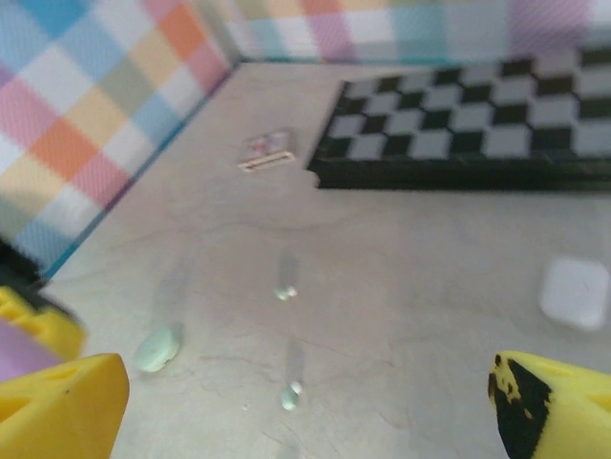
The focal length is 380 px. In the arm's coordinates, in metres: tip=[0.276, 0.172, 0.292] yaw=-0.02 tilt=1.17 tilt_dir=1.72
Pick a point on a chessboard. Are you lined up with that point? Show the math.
Chessboard: pixel (522, 123)
Going straight down, the gripper lands: below the picture
Gap right in the picture ~ 0.164 m
Gap up in the picture ~ 0.307 m
Picture right, in the arm's axes = (cos(yaw), sin(yaw)) = (cos(-0.02), sin(-0.02)) = (1.000, -0.020)
Picture up, in the arm's axes = (-sin(yaw), cos(yaw)) = (0.020, 1.000)
Move = gap right * picture right + gap up * picture up = 0.164 * (1.000, -0.020) + 0.307 * (0.020, 1.000) = (0.170, 0.304) m
New position = tip + move = (0.276, 0.172) + (0.170, 0.304) = (0.446, 0.476) m
Length of the move = sqrt(0.170**2 + 0.304**2) = 0.348 m
Lined up (within 0.02 m)? 0.348 >= 0.02, so no
